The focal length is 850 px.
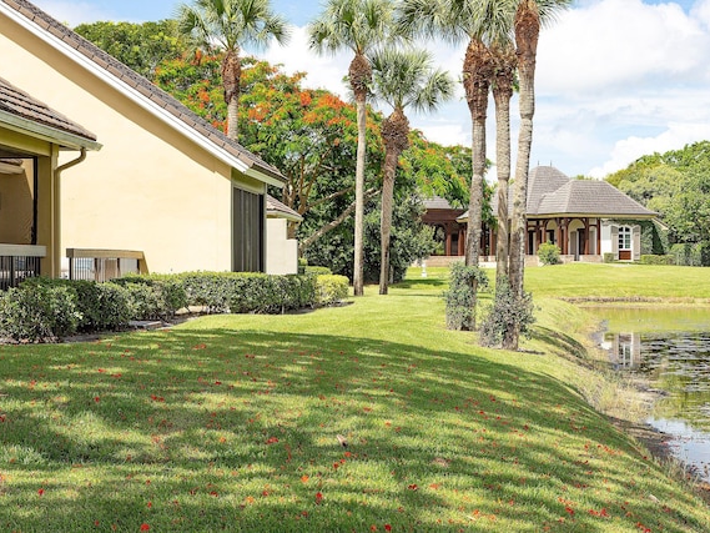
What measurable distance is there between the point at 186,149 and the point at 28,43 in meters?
4.46

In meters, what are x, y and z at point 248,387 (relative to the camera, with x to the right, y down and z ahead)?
(-1.22, 1.39, 9.82)

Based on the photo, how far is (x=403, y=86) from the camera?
35055mm

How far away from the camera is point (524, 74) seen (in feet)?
60.9

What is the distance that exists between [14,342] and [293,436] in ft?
22.3

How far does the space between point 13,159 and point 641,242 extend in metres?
62.4

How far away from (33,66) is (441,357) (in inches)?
494

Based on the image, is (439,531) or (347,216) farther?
(347,216)

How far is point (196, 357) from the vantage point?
11.7 meters

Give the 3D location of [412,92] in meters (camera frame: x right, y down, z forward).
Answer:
(2.37, -7.17, 35.24)

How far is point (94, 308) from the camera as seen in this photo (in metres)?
14.5

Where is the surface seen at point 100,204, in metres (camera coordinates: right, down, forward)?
(-6.33, -1.55, 21.23)

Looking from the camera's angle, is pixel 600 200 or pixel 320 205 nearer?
pixel 320 205

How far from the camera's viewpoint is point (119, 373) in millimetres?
9924

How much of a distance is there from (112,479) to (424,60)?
30.4 metres

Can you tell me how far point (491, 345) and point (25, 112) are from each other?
1058 centimetres

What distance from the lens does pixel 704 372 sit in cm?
2123

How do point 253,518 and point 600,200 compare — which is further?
point 600,200

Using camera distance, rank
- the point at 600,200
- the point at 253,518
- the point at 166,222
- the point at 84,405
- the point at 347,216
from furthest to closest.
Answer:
the point at 600,200 > the point at 347,216 > the point at 166,222 > the point at 84,405 > the point at 253,518

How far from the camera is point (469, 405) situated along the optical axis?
10.7 meters

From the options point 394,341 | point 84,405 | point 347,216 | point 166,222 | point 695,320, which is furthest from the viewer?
point 347,216

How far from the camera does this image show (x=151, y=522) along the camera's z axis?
5665 millimetres

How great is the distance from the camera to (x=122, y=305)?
1540 cm
